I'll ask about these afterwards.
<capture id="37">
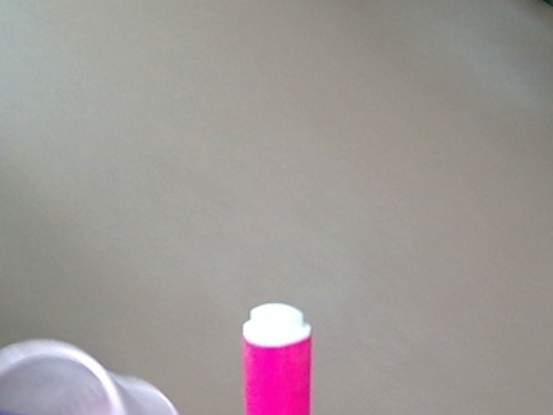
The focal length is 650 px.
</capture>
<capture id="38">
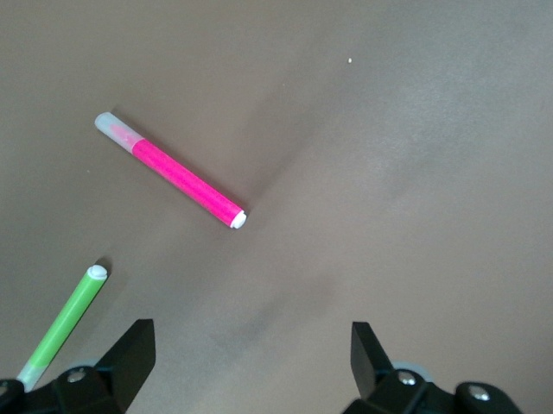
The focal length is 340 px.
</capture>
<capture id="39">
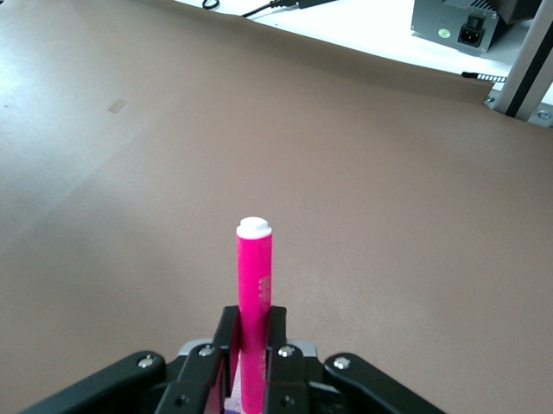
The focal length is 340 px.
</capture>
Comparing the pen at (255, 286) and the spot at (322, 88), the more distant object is the spot at (322, 88).
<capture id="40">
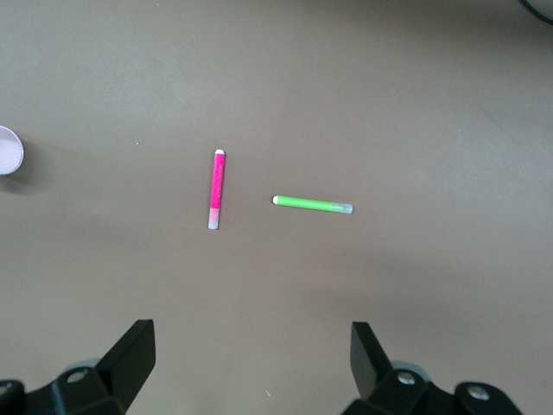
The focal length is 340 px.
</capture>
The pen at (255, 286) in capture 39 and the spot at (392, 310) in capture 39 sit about 21 centimeters from each other.
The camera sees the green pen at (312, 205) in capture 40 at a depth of 56 centimeters.
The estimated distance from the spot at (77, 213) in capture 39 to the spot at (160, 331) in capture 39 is 22 centimeters.
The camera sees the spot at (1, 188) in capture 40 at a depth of 57 centimeters.
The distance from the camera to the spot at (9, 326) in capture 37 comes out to 43 centimeters.
